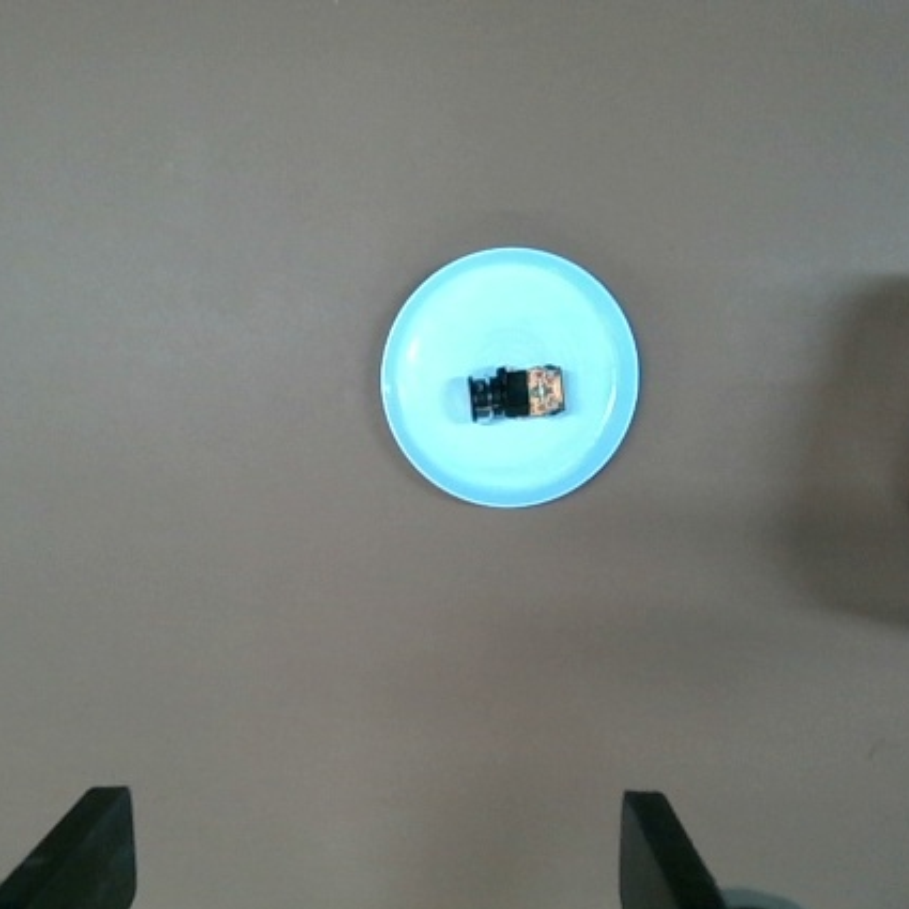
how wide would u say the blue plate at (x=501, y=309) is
Approx. 186 mm
